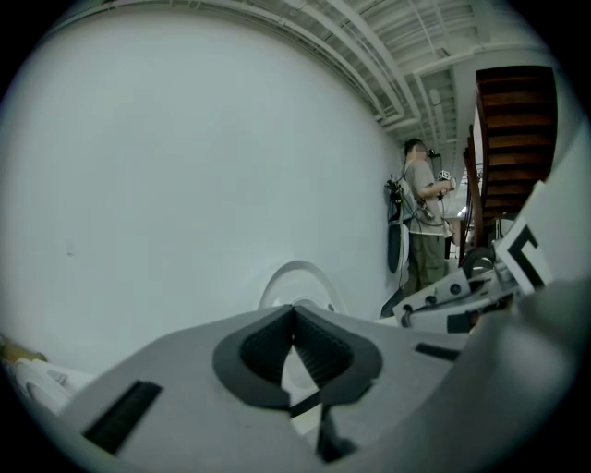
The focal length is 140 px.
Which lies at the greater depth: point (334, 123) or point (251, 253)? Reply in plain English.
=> Comparing point (251, 253) and point (334, 123), the more distant object is point (334, 123).
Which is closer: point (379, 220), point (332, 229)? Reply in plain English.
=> From the camera's viewpoint, the closer of point (379, 220) and point (332, 229) is point (332, 229).
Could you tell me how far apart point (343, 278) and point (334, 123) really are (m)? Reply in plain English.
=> The distance from point (343, 278) to point (334, 123) is 0.965 metres.
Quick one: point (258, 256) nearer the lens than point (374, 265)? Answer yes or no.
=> Yes.
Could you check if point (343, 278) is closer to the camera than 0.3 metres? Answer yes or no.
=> No.
